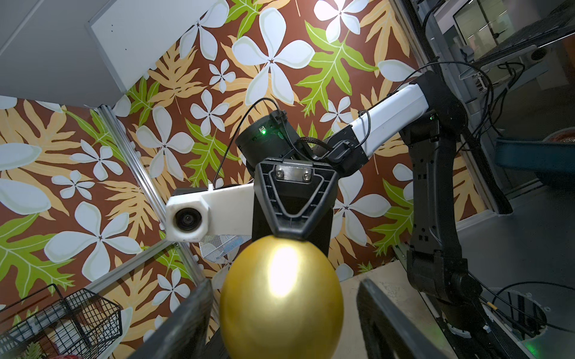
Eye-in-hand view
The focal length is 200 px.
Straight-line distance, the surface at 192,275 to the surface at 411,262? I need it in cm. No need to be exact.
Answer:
About 80 cm
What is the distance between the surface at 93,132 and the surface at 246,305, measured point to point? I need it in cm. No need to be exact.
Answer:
About 96 cm
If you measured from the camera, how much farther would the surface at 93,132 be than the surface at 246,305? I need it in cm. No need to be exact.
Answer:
About 65 cm
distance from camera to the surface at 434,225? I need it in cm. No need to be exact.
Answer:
About 33 cm
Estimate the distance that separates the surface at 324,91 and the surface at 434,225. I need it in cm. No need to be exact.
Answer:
About 45 cm
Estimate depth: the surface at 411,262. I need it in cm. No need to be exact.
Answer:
About 36 cm
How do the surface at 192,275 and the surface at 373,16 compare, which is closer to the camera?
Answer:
The surface at 373,16
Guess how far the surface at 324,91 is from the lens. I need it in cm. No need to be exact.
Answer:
About 62 cm
